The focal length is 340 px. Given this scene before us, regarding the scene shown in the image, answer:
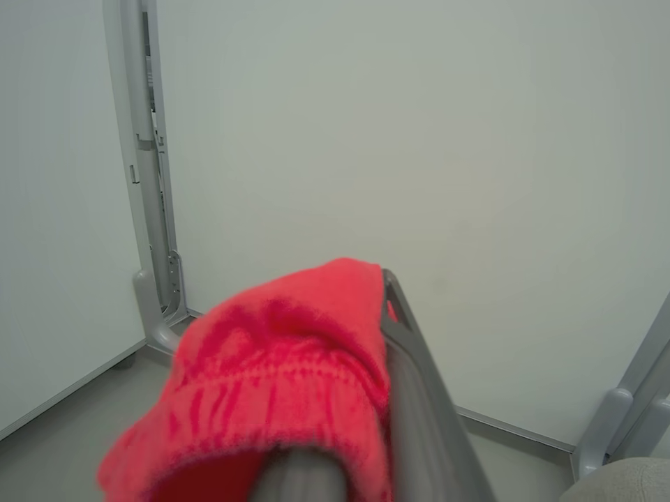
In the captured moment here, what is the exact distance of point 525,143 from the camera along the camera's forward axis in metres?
0.486

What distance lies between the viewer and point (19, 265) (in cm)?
54.6

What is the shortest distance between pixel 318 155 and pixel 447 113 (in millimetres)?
234

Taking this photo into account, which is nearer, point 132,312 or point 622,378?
point 622,378

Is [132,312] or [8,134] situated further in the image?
[132,312]

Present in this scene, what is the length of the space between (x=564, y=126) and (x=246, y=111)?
1.750 feet

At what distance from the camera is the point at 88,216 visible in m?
0.630

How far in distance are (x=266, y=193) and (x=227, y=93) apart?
0.638ft

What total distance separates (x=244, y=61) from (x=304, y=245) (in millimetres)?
344

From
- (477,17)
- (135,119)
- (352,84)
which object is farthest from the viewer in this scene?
(135,119)

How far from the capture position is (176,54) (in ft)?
2.239

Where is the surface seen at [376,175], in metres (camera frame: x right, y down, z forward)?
(0.074, -0.132, 0.600)

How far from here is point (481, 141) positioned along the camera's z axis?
20.16 inches

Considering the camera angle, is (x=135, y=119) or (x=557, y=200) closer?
(x=557, y=200)

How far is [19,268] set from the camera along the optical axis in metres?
0.547

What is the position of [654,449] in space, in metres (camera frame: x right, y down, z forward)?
(0.572, 0.353, 0.518)

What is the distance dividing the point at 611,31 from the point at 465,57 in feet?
0.581

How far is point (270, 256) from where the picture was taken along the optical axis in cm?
75.2

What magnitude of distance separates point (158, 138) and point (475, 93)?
2.108 ft

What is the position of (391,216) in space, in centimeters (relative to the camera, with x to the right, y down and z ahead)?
(10.2, -6.2, 61.0)

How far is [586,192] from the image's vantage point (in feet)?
1.543

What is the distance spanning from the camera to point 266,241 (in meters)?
0.745

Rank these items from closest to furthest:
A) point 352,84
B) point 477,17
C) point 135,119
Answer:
point 477,17
point 352,84
point 135,119
